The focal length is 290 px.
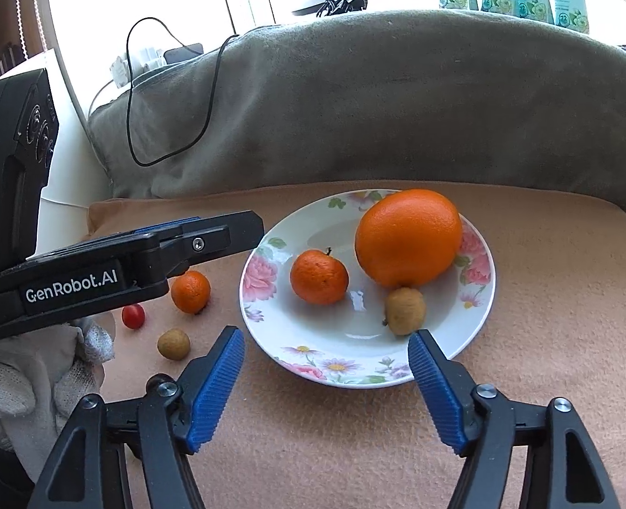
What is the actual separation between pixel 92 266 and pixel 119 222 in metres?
0.44

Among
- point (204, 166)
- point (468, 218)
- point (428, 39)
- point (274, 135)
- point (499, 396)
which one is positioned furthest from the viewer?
point (204, 166)

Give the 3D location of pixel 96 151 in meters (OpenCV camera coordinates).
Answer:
(-0.401, -0.191, 0.394)

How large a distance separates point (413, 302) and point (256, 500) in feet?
0.50

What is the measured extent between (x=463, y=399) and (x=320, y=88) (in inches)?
9.87

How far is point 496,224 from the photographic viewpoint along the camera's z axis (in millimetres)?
219

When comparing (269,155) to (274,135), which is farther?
(269,155)

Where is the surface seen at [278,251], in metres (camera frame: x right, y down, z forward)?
(-0.029, -0.002, 0.234)

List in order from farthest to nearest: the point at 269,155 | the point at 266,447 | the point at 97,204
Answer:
the point at 97,204
the point at 269,155
the point at 266,447

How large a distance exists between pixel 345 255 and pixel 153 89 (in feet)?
0.98

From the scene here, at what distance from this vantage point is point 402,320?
0.17 m

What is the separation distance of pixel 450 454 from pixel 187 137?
1.294 feet

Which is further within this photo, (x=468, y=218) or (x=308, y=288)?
(x=468, y=218)

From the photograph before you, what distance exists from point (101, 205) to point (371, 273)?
0.50 meters

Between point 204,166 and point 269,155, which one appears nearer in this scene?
point 269,155

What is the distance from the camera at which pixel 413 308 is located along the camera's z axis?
0.17 m

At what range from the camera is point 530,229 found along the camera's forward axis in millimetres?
203

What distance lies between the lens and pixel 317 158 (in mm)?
282

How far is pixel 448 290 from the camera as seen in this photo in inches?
6.93

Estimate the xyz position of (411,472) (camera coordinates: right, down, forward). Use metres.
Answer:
(0.050, 0.114, 0.111)

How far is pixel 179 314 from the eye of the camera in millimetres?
239

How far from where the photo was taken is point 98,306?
6.8 centimetres

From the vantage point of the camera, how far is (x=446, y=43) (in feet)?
0.55
